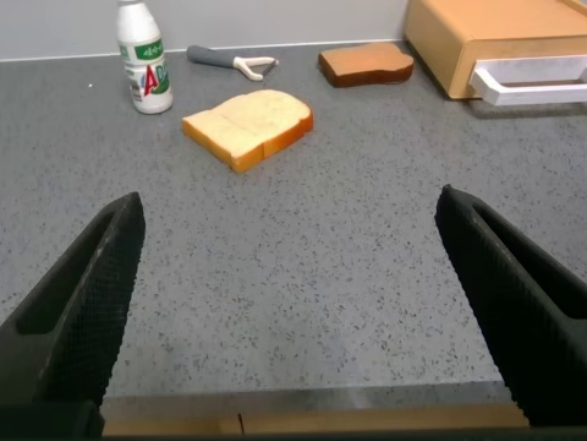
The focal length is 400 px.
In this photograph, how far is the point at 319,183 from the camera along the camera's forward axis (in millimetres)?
403

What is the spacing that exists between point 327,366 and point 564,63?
464mm

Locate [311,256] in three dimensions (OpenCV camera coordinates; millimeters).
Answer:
(14, 30, 336)

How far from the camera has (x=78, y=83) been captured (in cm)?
55.5

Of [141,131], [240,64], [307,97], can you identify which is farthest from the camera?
[240,64]

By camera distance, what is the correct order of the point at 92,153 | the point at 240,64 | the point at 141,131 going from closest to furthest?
the point at 92,153 → the point at 141,131 → the point at 240,64

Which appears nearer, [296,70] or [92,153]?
[92,153]

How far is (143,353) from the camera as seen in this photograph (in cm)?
27.1

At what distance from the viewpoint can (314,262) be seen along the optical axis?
0.332 meters

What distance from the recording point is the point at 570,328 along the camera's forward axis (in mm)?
75

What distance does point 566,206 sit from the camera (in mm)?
386

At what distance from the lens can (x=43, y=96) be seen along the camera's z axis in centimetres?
53.1

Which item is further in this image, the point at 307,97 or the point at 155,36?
the point at 307,97

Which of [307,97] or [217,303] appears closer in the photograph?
[217,303]

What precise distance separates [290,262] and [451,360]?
0.447 ft

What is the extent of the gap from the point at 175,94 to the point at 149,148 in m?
0.128

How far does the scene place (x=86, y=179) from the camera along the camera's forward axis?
0.402 metres

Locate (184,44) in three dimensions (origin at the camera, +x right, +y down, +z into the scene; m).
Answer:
(-0.180, -0.289, 0.633)

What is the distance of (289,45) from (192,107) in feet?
0.760

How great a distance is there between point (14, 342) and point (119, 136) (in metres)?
0.442

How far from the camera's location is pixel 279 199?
0.386 m

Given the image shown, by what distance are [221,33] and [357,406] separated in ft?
1.898

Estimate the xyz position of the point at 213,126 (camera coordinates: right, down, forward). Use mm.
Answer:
(-91, -106, 439)
